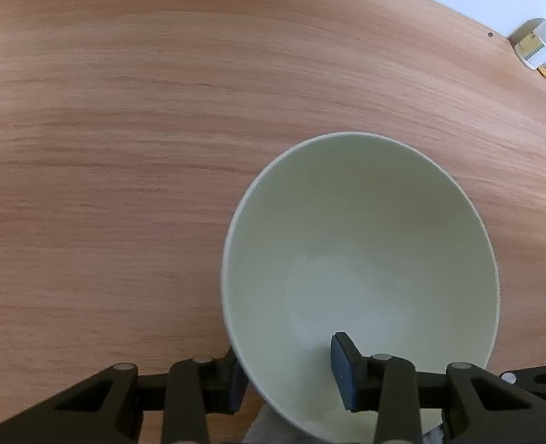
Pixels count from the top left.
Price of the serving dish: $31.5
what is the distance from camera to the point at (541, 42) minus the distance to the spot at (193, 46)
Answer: Just about 9.3 centimetres.
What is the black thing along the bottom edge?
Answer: The gripper's fingers
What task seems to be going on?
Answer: The gripper seems to be picking up or putting down a bowl by its rim.
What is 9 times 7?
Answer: 63
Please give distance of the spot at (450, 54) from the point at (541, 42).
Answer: Roughly 16.3 centimetres in a straight line.
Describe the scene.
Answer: A pale green bowl is at the black gripper's fingers, above a brown wood-grain surface. One finger reaches inside the bowl and the other is outside its rim. A small whitish and gold object is partly visible in the top right corner.
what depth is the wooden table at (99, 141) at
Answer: The camera is 17.9 centimetres from the wooden table at (99, 141).
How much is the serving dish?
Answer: $31.5
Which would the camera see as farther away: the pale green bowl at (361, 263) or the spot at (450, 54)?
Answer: I think the spot at (450, 54).
